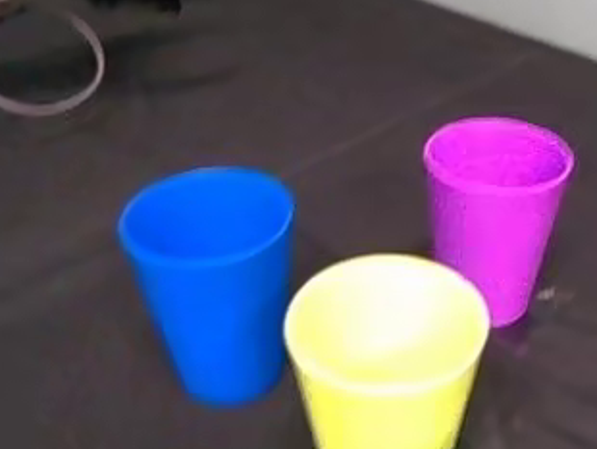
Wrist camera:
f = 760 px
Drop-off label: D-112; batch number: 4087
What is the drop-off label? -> D-112
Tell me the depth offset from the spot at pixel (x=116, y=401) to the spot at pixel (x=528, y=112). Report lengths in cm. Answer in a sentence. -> The front-to-back separation from the spot at pixel (x=116, y=401) back to the spot at pixel (x=528, y=112) is 20.0 cm.
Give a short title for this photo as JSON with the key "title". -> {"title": "Three Colourful Cups on a Dark Surface"}
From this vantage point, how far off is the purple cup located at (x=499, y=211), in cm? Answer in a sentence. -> The purple cup located at (x=499, y=211) is at a depth of 29.9 cm.
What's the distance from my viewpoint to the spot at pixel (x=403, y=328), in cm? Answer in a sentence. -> Judging by eye, the spot at pixel (x=403, y=328) is 25.8 cm from the camera.
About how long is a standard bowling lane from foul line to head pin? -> It is 60 feet, or about 18.3 metres.
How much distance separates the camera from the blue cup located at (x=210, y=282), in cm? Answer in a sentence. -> The image puts the blue cup located at (x=210, y=282) at a depth of 27.3 cm.
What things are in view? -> A blue cup, a yellow cup, a purple cup and part of a pale ring-shaped item are on a dark surface.
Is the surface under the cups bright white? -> No, the surface under them is dark, close to black.
